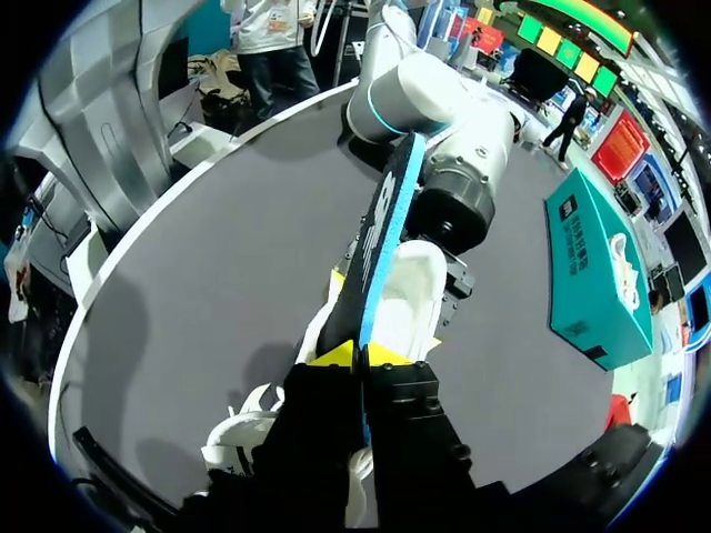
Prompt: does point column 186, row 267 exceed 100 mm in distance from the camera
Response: yes

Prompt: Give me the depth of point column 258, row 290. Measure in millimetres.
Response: 241

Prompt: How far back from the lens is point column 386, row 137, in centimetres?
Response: 32.0

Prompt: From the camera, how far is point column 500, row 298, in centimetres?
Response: 29.1

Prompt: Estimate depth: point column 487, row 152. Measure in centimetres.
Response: 22.4

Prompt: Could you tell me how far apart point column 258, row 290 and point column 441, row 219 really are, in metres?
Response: 0.200

